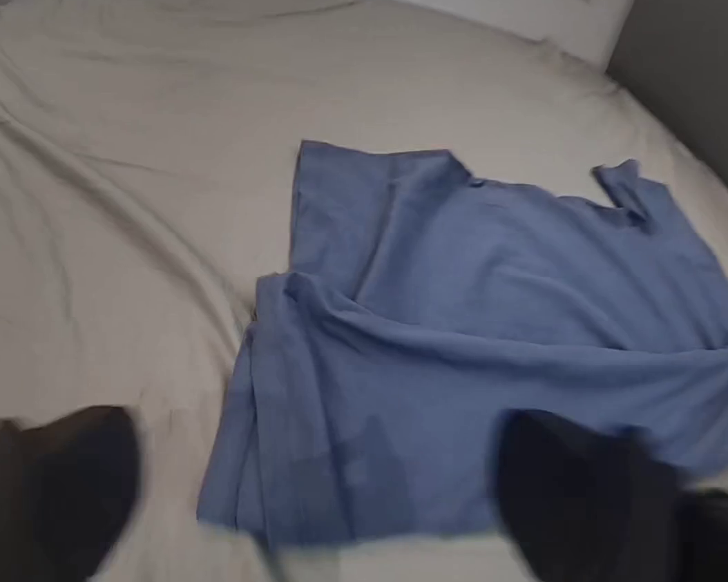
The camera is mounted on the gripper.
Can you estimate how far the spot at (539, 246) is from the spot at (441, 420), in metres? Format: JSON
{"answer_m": 0.224}
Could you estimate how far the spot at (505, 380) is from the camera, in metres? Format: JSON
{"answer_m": 0.281}
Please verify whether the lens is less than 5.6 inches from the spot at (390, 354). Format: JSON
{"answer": false}
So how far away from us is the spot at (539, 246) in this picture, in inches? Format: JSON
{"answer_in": 15.1}
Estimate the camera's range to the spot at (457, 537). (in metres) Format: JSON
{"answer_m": 0.208}
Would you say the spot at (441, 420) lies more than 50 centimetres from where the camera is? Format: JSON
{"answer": false}
